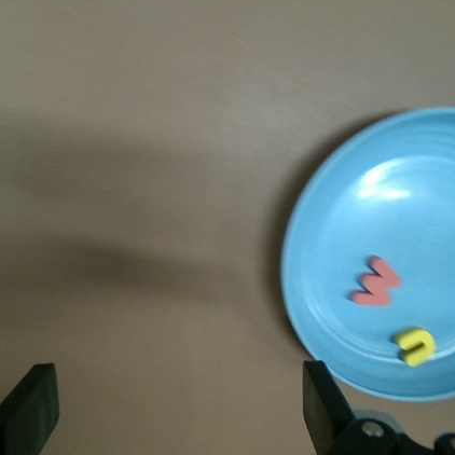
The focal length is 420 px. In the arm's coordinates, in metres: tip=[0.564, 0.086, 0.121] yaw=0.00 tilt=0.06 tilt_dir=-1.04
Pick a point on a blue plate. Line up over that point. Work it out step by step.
Blue plate: at (439, 192)
Going straight down, the gripper lands at: (184, 271)
Error right in the image ~ 0.172 m
Error up in the image ~ 0.053 m
Image right, in the arm's axes = (cos(yaw), sin(yaw)) = (cos(0.00), sin(0.00)) = (1.000, 0.000)
Image up, in the arm's axes = (-sin(yaw), cos(yaw)) = (0.000, 1.000)
Move = error right * image right + error up * image up = 0.172 * (1.000, 0.000) + 0.053 * (0.000, 1.000) = (0.172, 0.053) m
Goal = tip + move = (0.564, 0.086) + (0.172, 0.053) = (0.736, 0.139) m
Distance to move = sqrt(0.172**2 + 0.053**2) = 0.180 m
Lined up before moving (within 0.02 m)? 0.180 >= 0.02, so no
